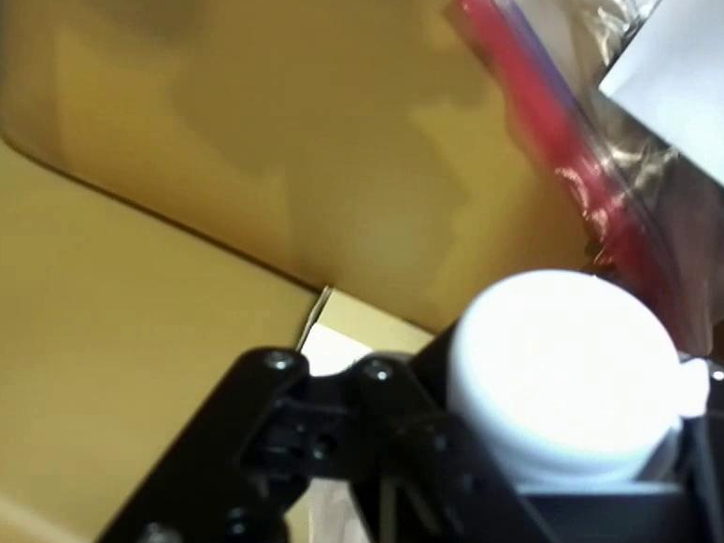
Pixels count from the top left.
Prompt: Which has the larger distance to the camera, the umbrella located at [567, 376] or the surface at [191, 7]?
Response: That would be the surface at [191, 7].

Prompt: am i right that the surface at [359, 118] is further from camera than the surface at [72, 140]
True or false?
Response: false

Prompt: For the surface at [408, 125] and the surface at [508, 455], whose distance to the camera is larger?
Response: The surface at [408, 125] is the farther one.

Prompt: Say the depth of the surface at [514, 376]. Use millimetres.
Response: Somewhere near 107 millimeters.

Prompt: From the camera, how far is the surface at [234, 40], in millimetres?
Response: Approximately 420 millimeters.

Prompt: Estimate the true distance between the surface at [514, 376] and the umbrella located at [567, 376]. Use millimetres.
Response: It comes to 8 millimeters.

